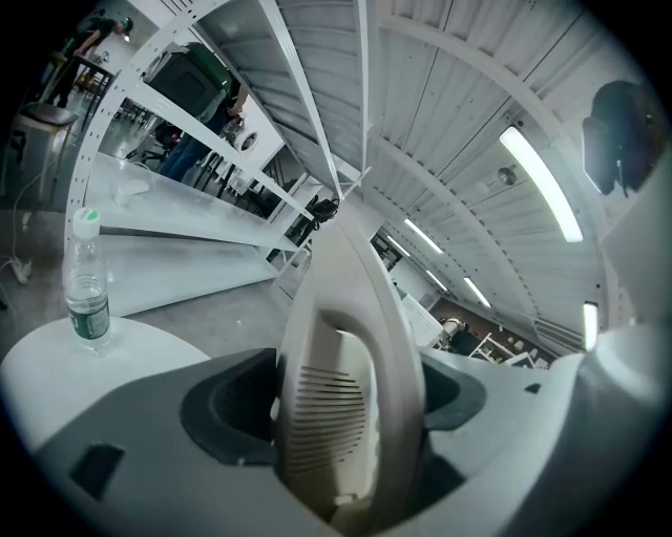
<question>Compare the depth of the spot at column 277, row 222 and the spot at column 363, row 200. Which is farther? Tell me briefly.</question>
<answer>Farther: the spot at column 363, row 200</answer>
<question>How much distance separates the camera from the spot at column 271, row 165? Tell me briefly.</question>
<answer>Looks like 333 centimetres.</answer>
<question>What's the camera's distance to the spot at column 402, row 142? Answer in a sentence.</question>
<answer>I'd estimate 202 centimetres.</answer>
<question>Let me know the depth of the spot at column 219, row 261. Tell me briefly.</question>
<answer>Around 124 centimetres.</answer>
